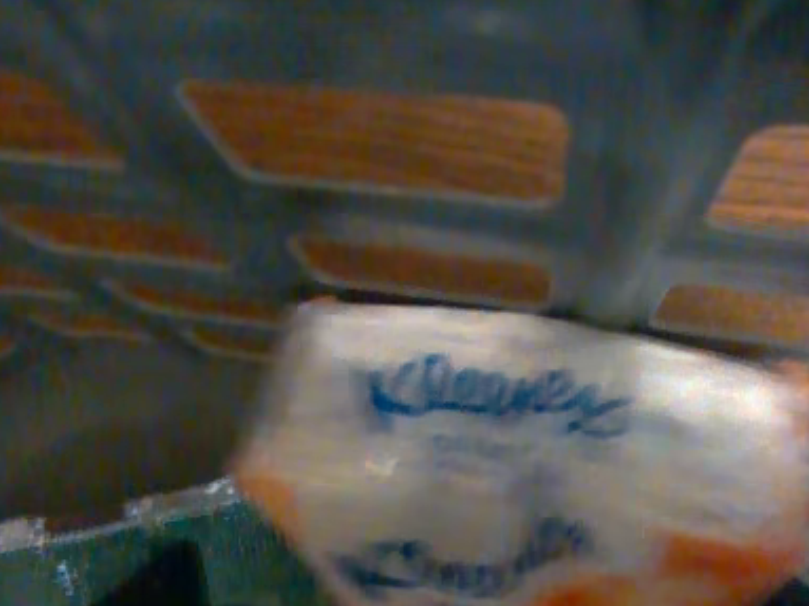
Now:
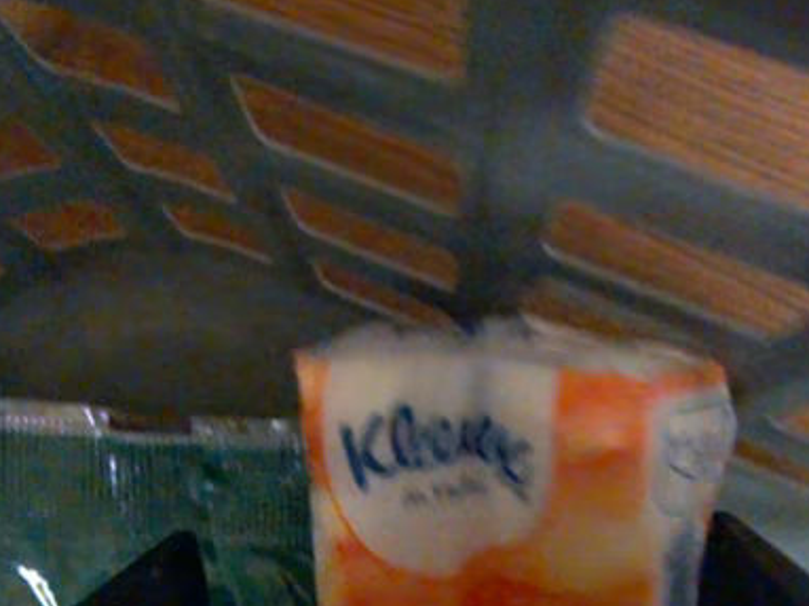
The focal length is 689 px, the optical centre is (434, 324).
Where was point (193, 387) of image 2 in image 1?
[121, 473]
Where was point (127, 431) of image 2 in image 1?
[65, 533]
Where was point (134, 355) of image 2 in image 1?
[59, 457]
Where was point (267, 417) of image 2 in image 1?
[197, 484]
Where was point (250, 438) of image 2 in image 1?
[184, 507]
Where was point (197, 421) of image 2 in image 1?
[128, 506]
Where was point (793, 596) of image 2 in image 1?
on the gripper
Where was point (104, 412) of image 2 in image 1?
[40, 521]
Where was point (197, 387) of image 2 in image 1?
[125, 472]
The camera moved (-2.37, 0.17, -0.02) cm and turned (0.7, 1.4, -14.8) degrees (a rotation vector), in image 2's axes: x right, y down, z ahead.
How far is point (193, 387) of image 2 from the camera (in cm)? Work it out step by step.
Match in image 1: (121, 473)
Lens distortion: small
With the camera's turn undone = (121, 473) rotated by (-0.7, -1.4, 14.8) degrees = (71, 395)
Shift in x = 71 − 193 = -122 px
Pixels from centre = 71 − 434 = -363 px
Depth = (focal length × move right − pixels from centre × move ahead) ÷ shift = (689 × (-2.37) − (-363) × (-0.02)) ÷ (-122) = (-1632.93 − 7.26) ÷ (-122) = -1640.19 ÷ (-122) = 13.4 cm
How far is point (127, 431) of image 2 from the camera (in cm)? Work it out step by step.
Match in image 1: (65, 533)
Lens distortion: small
With the camera's turn undone = (65, 533) rotated by (-0.7, -1.4, 14.8) degrees = (-1, 440)
Shift in x = -1 − 127 = -128 px
Pixels from centre = -1 − 434 = -435 px
Depth = (focal length × move right − pixels from centre × move ahead) ÷ shift = (689 × (-2.37) − (-435) × (-0.02)) ÷ (-128) = (-1632.93 − 8.7) ÷ (-128) = -1641.63 ÷ (-128) = 12.8 cm
